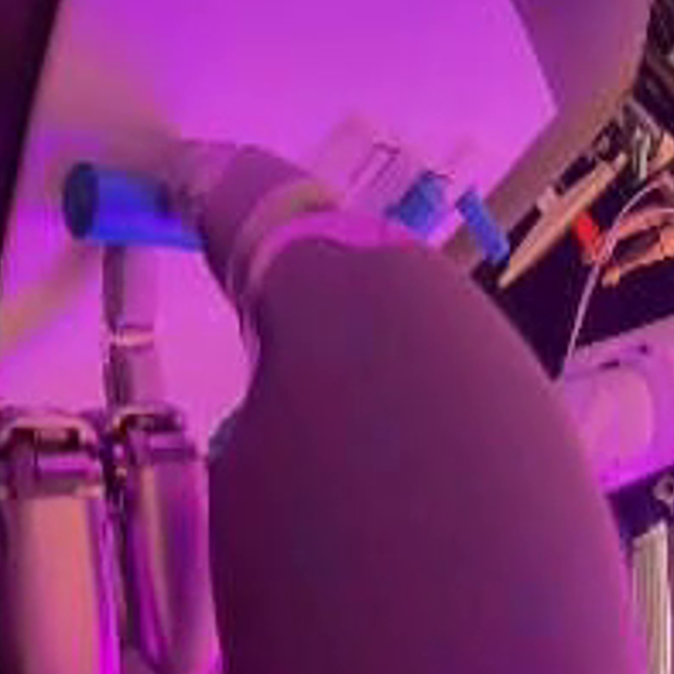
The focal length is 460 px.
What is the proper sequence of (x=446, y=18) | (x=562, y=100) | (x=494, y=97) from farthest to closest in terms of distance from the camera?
(x=562, y=100)
(x=494, y=97)
(x=446, y=18)

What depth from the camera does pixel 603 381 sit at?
0.400 metres

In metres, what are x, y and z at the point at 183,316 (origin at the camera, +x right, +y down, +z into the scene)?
(-0.062, -0.007, 0.178)

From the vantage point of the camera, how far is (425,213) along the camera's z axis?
0.200 metres

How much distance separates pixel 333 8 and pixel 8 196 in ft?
0.304

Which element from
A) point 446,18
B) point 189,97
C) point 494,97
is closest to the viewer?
point 189,97

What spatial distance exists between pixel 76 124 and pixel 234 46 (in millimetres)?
41

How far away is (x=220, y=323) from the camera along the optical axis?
209mm

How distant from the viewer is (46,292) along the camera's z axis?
11.1 cm

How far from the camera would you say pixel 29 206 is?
8.8 centimetres

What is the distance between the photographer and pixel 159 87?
93mm

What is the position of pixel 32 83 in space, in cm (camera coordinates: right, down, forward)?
(-5.8, -4.2, 7.2)

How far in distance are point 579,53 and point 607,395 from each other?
0.758 ft

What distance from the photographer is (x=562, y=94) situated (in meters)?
0.341

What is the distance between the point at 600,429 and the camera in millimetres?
379

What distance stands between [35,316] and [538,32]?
25.7 centimetres

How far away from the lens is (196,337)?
0.662ft

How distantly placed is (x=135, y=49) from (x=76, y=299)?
6.9 centimetres

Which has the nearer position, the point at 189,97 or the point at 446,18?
the point at 189,97

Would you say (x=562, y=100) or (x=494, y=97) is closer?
(x=494, y=97)

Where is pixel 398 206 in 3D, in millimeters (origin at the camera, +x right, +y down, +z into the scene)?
(28, -45, 199)

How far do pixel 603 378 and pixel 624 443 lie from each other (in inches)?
2.11
